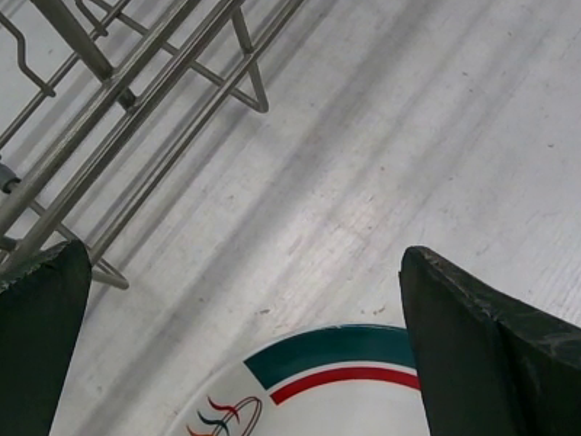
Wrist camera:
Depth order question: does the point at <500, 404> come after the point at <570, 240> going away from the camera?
No.
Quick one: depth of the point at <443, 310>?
Approx. 11.7 centimeters.
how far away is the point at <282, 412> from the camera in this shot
Approx. 27.3 centimeters.
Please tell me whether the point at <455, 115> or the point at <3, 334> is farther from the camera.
The point at <455, 115>.
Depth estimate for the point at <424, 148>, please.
Approx. 30.7 centimeters.
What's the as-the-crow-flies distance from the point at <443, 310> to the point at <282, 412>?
Approx. 17.6 centimeters.
